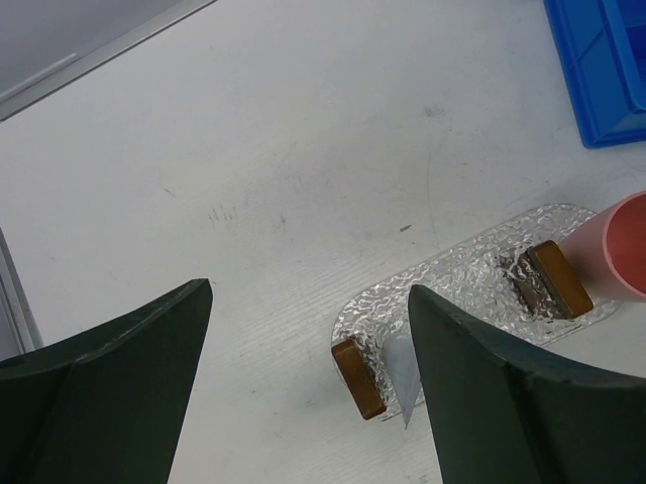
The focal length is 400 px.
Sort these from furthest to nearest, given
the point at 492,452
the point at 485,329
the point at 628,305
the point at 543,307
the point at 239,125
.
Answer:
the point at 239,125
the point at 628,305
the point at 543,307
the point at 485,329
the point at 492,452

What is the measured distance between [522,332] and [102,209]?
0.453 m

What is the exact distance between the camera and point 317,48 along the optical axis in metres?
0.446

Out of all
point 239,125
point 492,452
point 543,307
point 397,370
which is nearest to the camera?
point 492,452

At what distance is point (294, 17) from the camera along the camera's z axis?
1.500 ft

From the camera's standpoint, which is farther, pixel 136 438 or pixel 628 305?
pixel 628 305

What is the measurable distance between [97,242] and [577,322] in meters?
0.493

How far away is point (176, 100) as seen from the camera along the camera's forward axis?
455mm

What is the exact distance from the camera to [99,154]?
45.3 cm

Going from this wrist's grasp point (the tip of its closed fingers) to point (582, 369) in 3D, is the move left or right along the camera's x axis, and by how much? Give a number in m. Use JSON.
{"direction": "right", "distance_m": 0.053}

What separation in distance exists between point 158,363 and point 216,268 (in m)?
0.314

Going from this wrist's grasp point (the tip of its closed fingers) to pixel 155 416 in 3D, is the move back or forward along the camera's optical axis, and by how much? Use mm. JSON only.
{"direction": "back", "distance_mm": 46}

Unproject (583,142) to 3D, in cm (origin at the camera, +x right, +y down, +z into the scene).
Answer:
(26.1, -10.3, 38.9)

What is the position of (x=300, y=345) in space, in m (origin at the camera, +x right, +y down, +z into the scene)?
(-0.020, 0.097, 0.388)

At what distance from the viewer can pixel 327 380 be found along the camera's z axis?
1.244ft

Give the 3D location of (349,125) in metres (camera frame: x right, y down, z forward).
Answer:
(0.031, -0.129, 0.424)

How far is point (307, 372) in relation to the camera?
38.3 cm

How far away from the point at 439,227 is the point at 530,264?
0.335 feet

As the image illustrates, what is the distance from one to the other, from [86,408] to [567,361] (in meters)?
0.093

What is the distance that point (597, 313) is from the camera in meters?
0.361

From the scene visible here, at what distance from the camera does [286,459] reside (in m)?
0.371

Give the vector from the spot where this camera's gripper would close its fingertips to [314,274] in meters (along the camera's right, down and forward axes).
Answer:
(-0.001, 0.011, 0.250)

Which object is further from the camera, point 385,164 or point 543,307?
point 385,164

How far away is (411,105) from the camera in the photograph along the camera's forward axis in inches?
16.55

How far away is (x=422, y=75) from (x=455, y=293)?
0.773 ft

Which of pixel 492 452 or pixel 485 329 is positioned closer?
pixel 492 452

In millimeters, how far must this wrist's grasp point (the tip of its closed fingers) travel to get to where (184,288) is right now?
44
